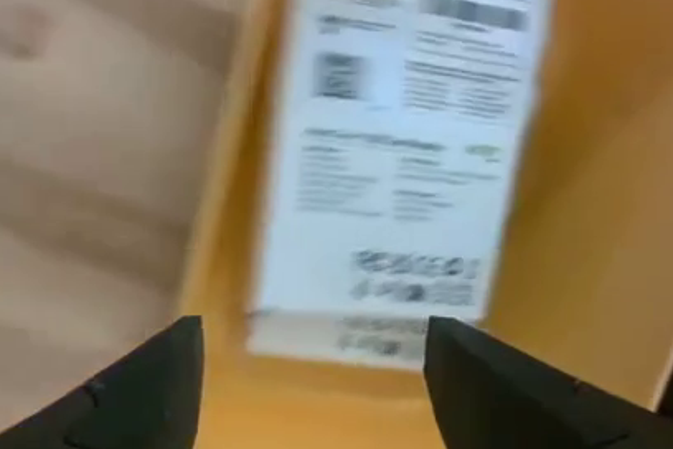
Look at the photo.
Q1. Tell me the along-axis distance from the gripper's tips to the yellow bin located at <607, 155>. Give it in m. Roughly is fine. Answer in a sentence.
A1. The along-axis distance from the fingertips to the yellow bin located at <607, 155> works out to 0.08 meters.

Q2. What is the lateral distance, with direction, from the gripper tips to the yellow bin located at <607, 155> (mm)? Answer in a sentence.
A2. Seen from the wrist camera, the yellow bin located at <607, 155> is offset from the fingertips by 100 millimeters to the right.

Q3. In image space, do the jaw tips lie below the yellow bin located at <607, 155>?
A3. Yes.

